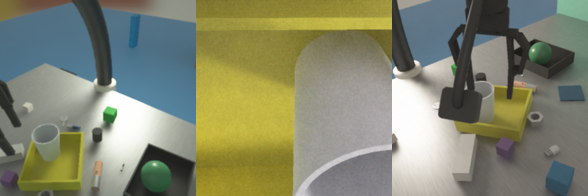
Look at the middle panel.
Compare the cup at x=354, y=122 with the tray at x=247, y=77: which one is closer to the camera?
cup
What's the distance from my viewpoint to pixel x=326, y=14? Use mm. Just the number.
189
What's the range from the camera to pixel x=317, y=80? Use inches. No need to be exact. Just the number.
8
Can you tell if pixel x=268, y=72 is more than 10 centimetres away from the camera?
yes
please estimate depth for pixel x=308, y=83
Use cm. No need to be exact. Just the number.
21
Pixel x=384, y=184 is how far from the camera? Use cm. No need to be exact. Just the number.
22
